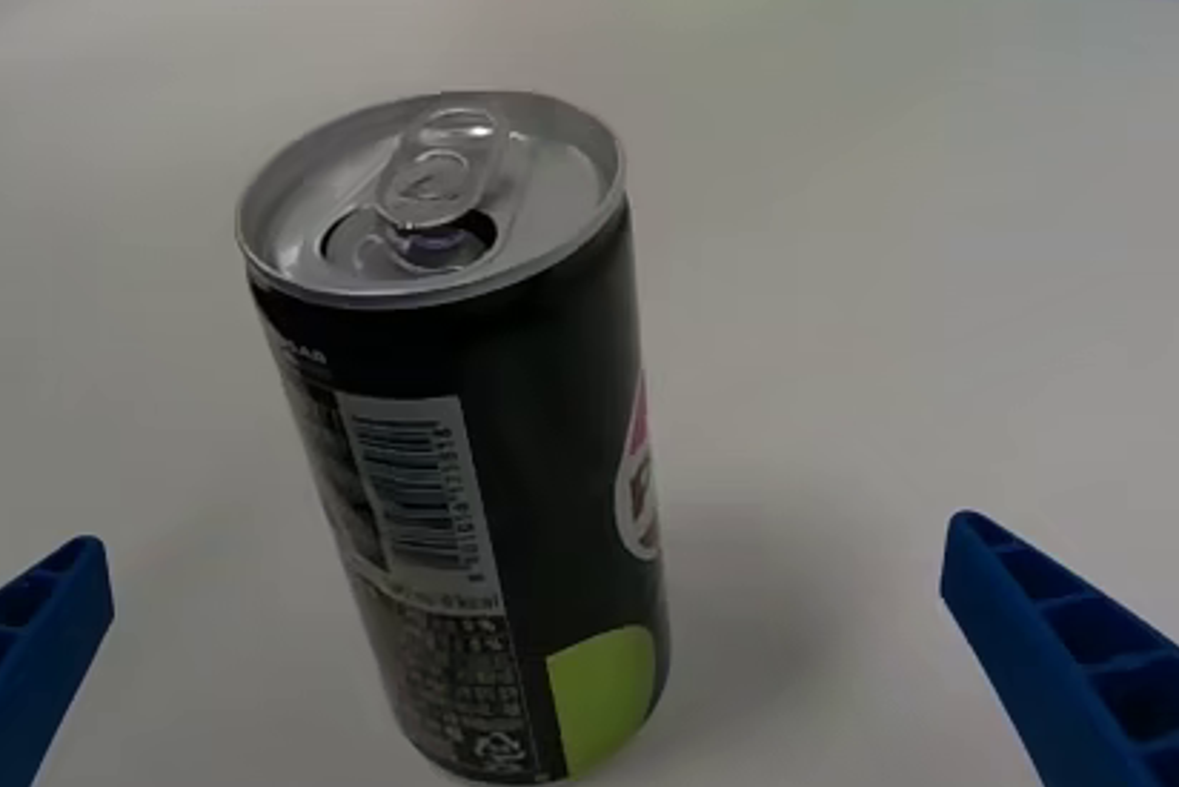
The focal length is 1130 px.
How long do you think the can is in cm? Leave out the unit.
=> 11.0
